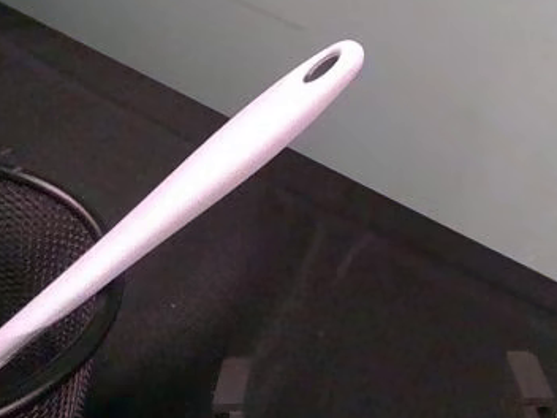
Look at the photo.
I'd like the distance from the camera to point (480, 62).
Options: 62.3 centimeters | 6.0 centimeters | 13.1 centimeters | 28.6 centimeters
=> 62.3 centimeters
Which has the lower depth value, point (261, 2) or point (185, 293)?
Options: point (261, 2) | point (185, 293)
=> point (185, 293)
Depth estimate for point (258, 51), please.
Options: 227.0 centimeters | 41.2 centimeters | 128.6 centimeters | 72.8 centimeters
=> 72.8 centimeters
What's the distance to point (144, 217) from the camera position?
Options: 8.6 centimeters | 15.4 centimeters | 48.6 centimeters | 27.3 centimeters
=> 15.4 centimeters
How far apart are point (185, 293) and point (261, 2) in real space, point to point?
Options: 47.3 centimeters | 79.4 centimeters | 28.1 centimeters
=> 47.3 centimeters
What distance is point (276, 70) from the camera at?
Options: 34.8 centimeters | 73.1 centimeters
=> 73.1 centimeters
